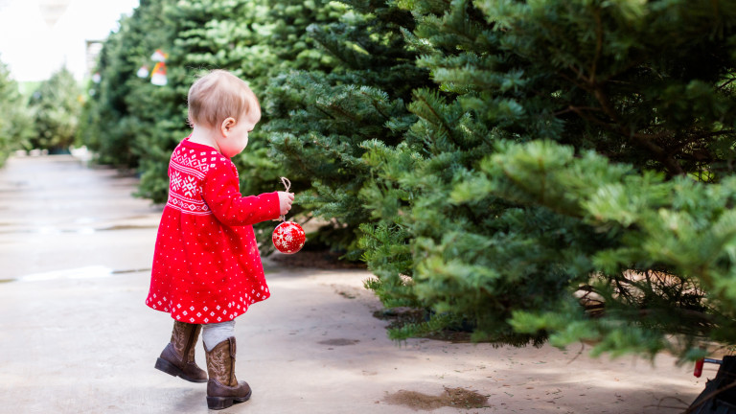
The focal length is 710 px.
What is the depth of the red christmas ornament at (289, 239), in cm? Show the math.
Opposite edges: (271, 237), (306, 237)
Real size: about 16.9 cm
Size in pixels = 306 - 271 = 35 px
Depth = focal length * real size / size in pixels = 710 * 16.9 / 35 = 342.8 cm
